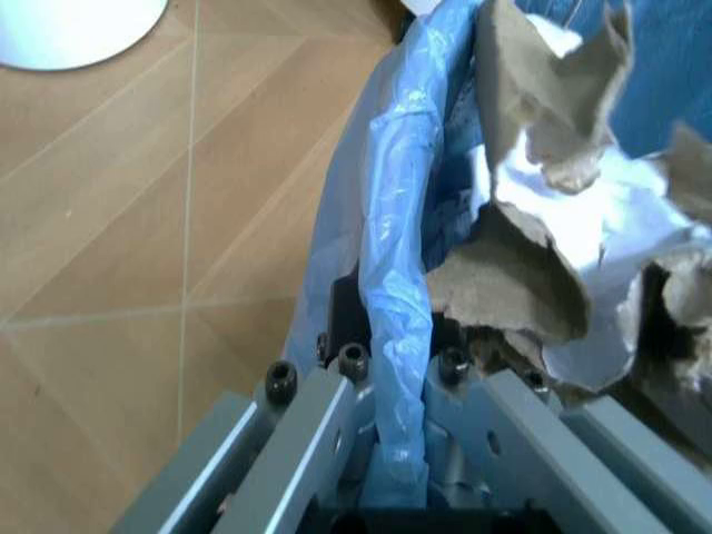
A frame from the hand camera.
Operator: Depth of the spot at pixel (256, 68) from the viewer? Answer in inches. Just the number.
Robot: 24.3
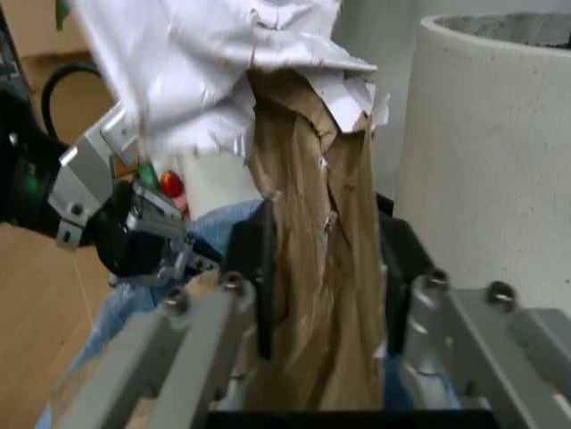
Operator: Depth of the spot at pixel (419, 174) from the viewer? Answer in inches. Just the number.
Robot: 13.0
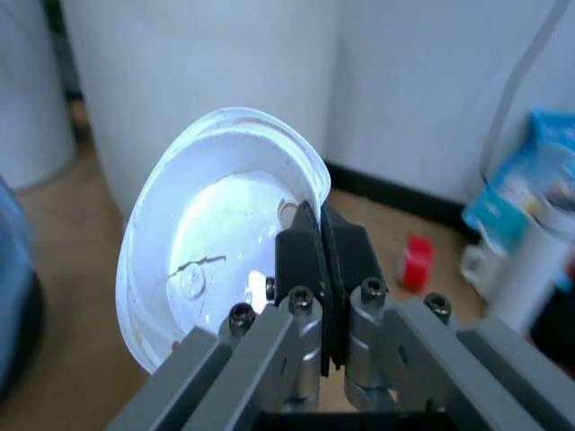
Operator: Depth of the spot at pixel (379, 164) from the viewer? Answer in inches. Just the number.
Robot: 32.4
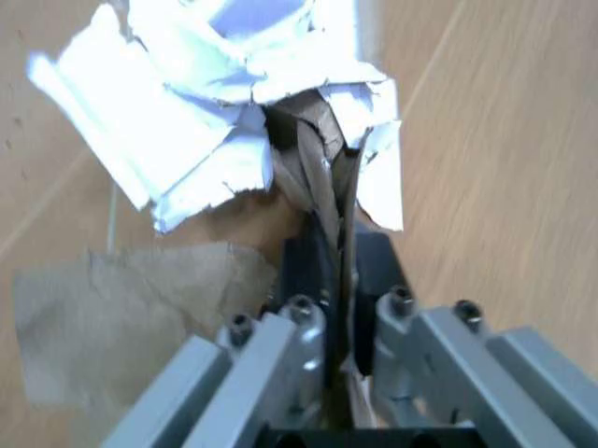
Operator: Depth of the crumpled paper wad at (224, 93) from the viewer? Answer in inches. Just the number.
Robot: 4.1
